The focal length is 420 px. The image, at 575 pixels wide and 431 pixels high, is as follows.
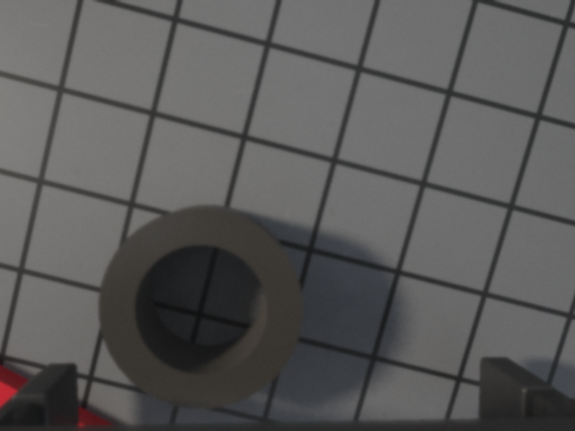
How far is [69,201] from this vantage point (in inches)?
4.47

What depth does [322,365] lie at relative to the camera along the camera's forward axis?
124mm

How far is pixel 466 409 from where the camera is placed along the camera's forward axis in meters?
0.129

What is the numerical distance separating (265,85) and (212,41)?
0.019 metres

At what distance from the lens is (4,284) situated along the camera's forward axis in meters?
0.113

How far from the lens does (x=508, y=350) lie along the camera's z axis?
12.9 cm

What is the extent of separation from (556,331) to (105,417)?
13.4 centimetres

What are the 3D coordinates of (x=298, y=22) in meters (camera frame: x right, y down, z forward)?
(0.003, -0.053, 0.116)

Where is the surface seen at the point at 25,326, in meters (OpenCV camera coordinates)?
(-0.075, 0.032, 0.115)

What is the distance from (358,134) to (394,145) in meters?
0.011

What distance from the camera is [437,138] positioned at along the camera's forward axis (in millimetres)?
122

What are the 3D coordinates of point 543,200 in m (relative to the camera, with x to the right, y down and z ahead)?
(0.072, -0.004, 0.127)

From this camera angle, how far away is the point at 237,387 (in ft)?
0.337

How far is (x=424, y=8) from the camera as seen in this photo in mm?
119

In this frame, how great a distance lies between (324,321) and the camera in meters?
0.123

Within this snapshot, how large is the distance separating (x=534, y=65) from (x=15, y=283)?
0.158 m
